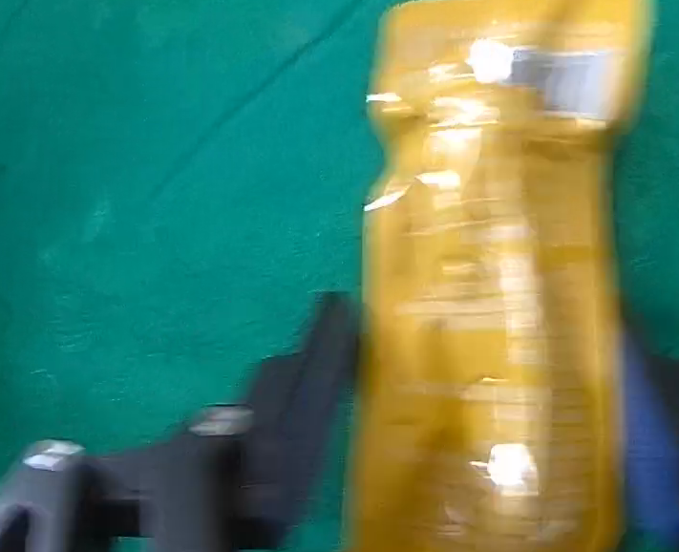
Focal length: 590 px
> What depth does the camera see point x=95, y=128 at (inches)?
6.6
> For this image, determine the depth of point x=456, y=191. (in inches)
4.2
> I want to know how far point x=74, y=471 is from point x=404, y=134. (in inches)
3.6
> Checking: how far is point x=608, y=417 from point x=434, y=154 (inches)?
2.3
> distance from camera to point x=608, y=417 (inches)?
3.7
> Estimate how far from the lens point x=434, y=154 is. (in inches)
4.4
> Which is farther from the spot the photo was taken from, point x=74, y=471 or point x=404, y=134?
point x=404, y=134
